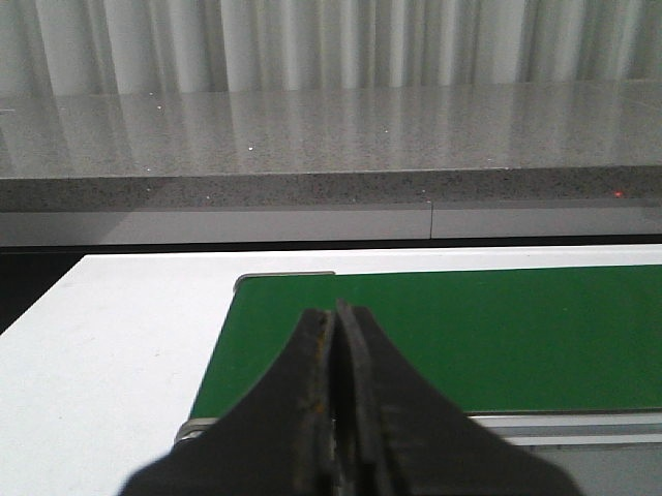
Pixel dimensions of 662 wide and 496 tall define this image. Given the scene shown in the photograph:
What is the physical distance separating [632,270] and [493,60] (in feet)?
2.449

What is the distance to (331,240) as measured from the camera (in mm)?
608

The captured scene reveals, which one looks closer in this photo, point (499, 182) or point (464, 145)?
point (499, 182)

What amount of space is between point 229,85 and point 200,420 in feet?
3.034

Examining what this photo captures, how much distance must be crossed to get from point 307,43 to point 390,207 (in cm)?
57.7

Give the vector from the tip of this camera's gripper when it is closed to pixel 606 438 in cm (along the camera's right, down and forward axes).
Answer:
(14.5, 7.9, 15.5)

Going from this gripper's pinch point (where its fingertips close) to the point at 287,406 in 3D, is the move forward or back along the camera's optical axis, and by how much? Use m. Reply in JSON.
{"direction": "back", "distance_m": 0.045}

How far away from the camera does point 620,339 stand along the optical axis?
319mm

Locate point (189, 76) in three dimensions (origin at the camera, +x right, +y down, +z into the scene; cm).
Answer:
(-30.2, -31.9, 108.8)

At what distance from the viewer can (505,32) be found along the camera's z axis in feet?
3.311

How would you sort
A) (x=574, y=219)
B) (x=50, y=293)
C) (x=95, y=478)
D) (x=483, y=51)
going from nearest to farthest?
(x=95, y=478) < (x=50, y=293) < (x=574, y=219) < (x=483, y=51)

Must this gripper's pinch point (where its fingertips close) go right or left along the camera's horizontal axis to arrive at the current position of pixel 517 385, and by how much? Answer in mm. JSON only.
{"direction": "right", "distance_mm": 103}

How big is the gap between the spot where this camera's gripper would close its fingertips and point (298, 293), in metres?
0.268

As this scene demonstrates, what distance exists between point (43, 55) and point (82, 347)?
2.820ft

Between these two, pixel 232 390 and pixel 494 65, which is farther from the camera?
pixel 494 65

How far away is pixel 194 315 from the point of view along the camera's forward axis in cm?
48.6

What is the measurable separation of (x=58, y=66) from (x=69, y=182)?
24.51 inches

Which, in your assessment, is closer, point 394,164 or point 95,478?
point 95,478

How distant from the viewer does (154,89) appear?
1.098 metres

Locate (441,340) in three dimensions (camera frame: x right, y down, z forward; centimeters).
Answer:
(7.0, 7.2, 32.6)

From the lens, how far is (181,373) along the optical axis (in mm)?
411

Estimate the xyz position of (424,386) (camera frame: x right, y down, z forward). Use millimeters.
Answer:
(14, 24, 78)

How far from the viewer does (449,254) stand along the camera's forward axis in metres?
0.584

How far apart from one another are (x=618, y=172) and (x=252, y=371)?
457mm

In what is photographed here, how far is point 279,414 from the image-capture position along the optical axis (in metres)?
0.069

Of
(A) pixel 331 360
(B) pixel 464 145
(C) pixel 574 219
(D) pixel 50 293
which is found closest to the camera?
(A) pixel 331 360

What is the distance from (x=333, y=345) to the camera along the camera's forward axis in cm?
9.7
